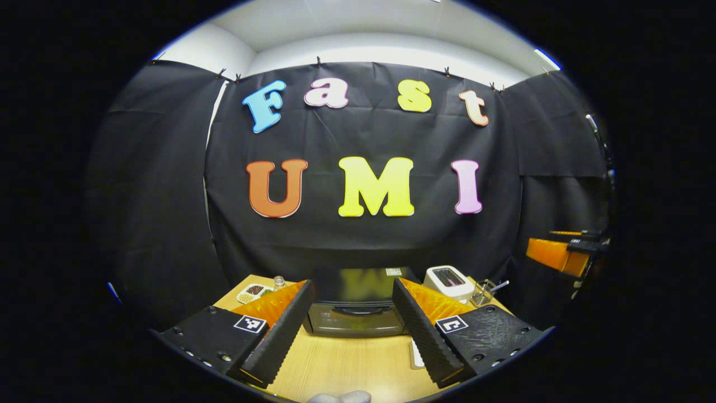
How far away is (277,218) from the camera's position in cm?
74.5

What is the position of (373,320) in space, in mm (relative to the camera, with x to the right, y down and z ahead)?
(44, 328, 359)

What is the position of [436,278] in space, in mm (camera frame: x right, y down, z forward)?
(254, 264, 482)

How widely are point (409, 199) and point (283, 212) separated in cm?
56.0

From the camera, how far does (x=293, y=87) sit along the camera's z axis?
0.702 meters

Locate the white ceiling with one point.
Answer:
(351,15)

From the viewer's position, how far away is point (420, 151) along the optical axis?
770 mm

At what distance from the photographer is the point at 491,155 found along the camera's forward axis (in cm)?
68.3

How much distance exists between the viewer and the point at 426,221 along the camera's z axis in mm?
744

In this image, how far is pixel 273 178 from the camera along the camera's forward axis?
0.746 metres

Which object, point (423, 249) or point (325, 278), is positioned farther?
point (423, 249)

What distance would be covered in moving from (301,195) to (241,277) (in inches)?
24.93

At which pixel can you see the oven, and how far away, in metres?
[358, 305], 0.342 metres

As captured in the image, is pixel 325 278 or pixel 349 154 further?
pixel 349 154

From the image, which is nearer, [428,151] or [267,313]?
[267,313]

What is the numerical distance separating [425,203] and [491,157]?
1.556 feet

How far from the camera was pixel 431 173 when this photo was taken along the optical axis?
76.2cm

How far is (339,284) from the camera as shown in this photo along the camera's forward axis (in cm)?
43.6

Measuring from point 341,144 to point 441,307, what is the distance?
0.784 m
